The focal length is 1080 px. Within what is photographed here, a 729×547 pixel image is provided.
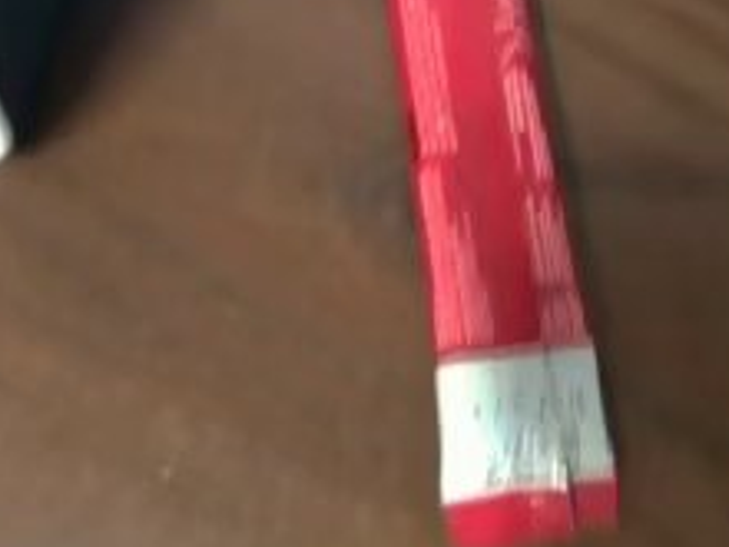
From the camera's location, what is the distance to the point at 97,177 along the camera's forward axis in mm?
222

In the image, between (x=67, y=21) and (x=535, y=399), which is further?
(x=67, y=21)

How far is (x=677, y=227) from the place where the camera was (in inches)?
8.62

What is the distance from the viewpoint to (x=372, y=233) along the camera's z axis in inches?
8.63

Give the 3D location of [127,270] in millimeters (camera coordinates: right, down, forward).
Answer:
(-47, -1, 218)

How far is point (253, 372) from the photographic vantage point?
21.3cm

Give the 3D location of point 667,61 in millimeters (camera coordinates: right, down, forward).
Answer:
(65, -45, 227)

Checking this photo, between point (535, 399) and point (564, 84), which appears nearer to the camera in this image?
point (535, 399)

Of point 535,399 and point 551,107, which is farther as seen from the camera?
point 551,107

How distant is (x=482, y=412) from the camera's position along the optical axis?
0.200 meters

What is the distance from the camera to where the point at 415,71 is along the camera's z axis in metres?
0.215

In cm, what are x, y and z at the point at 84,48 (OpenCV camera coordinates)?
(-5.9, -4.8, 22.8)

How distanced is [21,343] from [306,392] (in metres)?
0.057

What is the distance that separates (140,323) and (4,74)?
0.054 m

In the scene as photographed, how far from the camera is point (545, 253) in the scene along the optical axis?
206 mm

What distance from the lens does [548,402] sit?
200 mm

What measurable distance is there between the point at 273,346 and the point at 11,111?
6.7 centimetres

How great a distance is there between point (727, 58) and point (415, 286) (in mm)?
84

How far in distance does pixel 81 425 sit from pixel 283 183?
0.062 m

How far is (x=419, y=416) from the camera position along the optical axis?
210 mm
